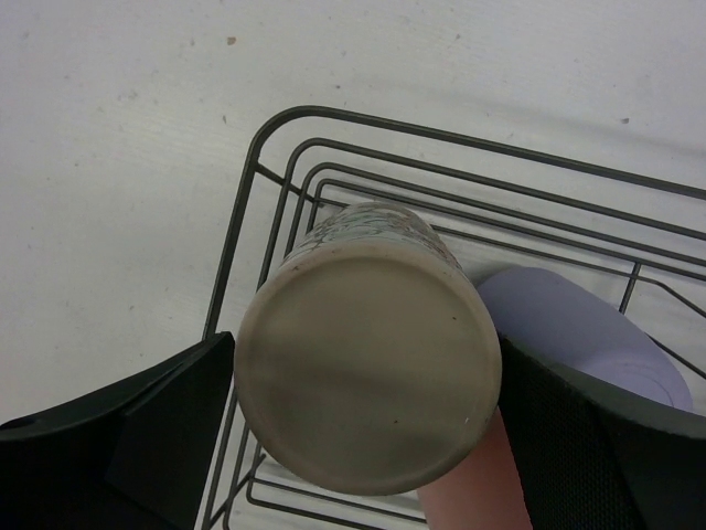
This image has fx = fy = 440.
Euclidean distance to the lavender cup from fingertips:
8.6 centimetres
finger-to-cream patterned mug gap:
3.1 centimetres
